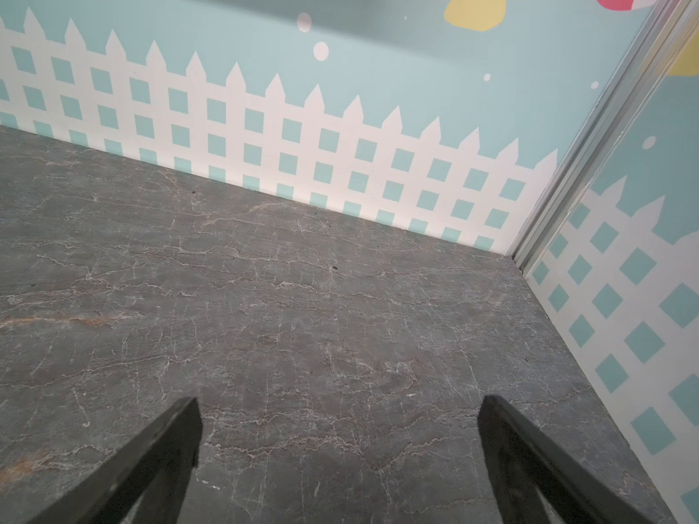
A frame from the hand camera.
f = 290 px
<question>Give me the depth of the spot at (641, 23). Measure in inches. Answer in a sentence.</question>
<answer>The spot at (641, 23) appears at a camera distance of 13.8 in.</answer>
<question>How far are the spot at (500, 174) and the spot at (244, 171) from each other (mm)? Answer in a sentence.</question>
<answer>Measured point to point, the spot at (500, 174) and the spot at (244, 171) are 415 mm apart.</answer>
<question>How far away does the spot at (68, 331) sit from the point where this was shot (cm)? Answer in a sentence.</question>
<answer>The spot at (68, 331) sits 21.9 cm from the camera.</answer>
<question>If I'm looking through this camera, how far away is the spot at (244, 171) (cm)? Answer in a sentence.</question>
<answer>The spot at (244, 171) lies at roughly 49.1 cm from the camera.</answer>
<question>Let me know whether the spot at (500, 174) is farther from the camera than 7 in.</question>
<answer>yep</answer>
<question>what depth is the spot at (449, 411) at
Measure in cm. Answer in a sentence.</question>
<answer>The spot at (449, 411) sits 24.8 cm from the camera.</answer>
